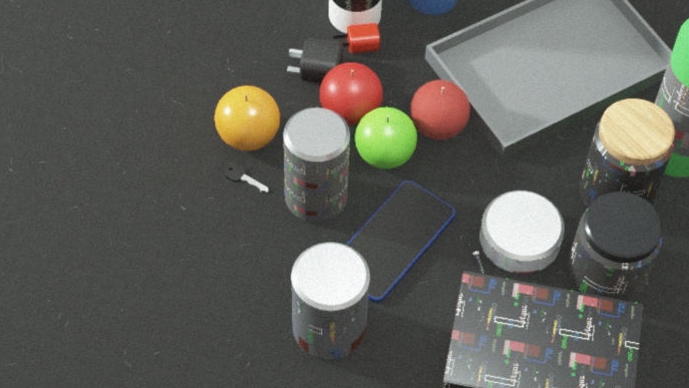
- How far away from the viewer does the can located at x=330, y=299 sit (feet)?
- Around 4.5 ft.
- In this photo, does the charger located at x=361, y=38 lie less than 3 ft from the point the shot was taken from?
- No.
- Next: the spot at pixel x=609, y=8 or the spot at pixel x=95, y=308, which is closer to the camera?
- The spot at pixel x=95, y=308.
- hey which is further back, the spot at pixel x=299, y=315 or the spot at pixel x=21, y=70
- The spot at pixel x=21, y=70.
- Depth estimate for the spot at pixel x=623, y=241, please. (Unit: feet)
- Around 4.7 ft.
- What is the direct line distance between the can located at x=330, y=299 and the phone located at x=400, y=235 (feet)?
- Around 0.6 ft.
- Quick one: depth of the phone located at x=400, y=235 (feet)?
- Around 5.0 ft.
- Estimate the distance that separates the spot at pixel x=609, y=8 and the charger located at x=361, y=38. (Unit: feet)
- Around 1.0 ft.
